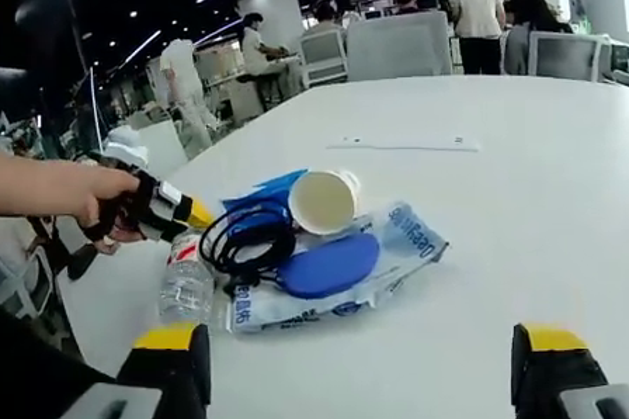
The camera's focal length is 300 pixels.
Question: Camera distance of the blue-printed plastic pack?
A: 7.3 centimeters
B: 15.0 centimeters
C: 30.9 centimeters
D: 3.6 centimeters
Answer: C

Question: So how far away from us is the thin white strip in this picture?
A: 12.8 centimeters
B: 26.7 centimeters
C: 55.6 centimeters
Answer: C

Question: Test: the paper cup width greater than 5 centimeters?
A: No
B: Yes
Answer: B

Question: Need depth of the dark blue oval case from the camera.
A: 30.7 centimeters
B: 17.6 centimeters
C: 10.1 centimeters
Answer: A

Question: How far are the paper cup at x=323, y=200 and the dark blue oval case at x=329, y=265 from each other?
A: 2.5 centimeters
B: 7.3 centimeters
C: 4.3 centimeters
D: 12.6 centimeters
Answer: B

